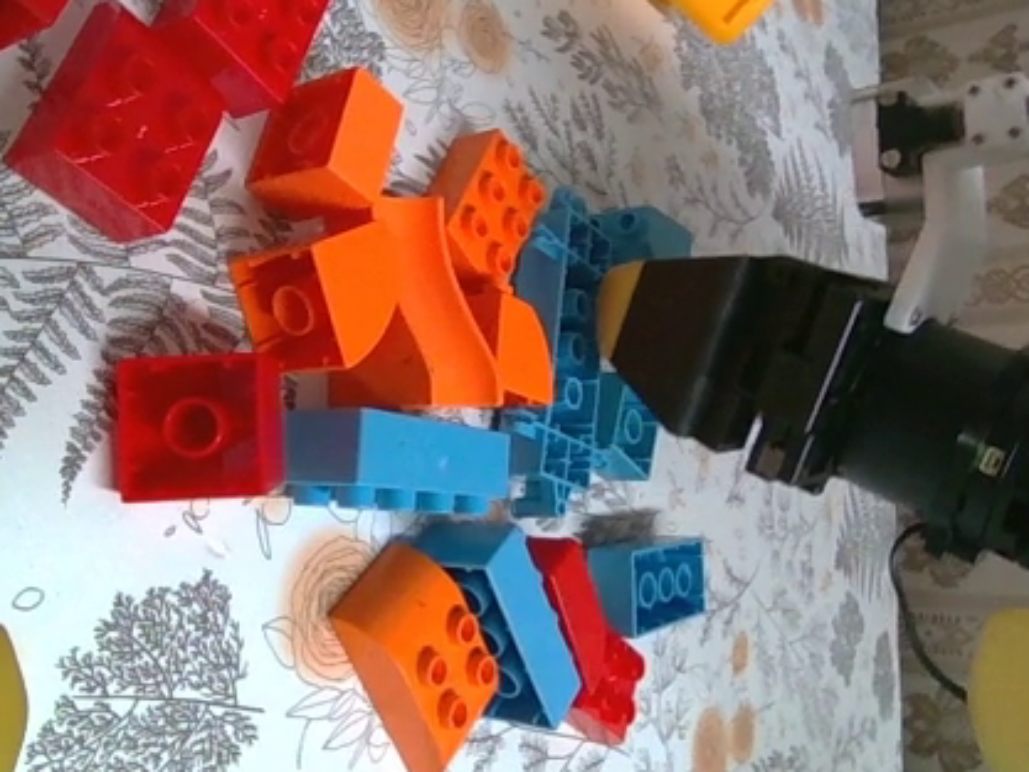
From the camera's view, to catch the red lego seen at <198, 435> before it topples sideways into the orange brick seen at <405, 627>, put the support on its left or right side?
=> right
An instruction says 'move ___ from the red lego seen at <198, 435> to reach the orange brick seen at <405, 627>' in the camera's view. Which word would make it wrong, right or left?
=> left
